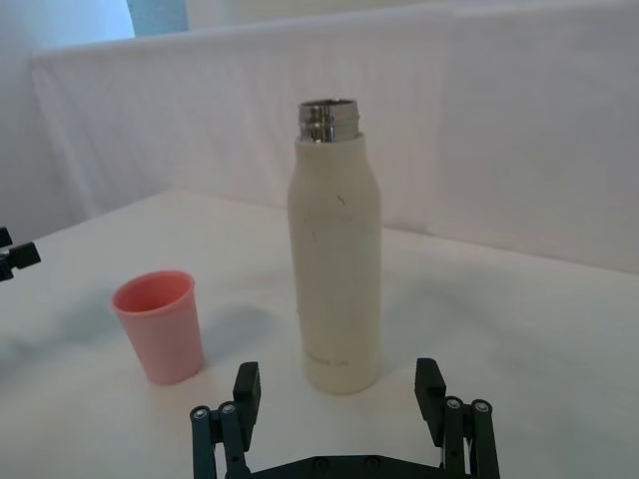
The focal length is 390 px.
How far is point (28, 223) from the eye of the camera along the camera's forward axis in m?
0.980

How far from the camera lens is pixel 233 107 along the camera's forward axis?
669 millimetres

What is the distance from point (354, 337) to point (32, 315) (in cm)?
40.3

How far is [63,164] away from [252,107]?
0.656 m

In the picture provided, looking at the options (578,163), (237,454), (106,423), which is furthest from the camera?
(578,163)

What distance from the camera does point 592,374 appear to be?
0.322 meters

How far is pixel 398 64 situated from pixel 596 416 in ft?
1.399

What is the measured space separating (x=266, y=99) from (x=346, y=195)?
0.440m

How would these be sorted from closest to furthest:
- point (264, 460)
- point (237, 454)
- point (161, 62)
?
1. point (237, 454)
2. point (264, 460)
3. point (161, 62)

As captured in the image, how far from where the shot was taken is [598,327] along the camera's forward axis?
37.4cm

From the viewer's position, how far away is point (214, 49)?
0.635m

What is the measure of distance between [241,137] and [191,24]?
0.970 ft

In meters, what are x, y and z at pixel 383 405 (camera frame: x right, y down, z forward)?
(0.048, 0.127, 0.311)

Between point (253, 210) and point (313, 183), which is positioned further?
point (253, 210)

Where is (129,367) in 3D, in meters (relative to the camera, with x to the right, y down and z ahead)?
(-0.183, 0.116, 0.370)

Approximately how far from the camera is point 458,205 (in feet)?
1.754

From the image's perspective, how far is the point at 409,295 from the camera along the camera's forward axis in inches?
17.56

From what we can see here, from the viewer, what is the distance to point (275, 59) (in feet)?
1.927

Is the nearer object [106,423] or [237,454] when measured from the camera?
[237,454]

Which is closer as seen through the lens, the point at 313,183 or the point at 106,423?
the point at 313,183

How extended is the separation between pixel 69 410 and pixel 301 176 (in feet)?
0.914

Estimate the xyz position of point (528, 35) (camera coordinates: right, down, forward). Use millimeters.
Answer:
(218, -223, 412)

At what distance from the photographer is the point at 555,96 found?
1.384 feet
